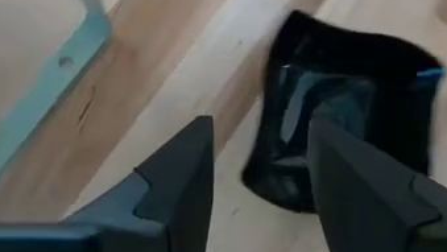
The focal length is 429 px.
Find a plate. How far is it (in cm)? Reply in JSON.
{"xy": [352, 110], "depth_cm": 22.6}
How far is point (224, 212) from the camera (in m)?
0.214
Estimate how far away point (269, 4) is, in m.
0.232
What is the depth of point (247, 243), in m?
0.214
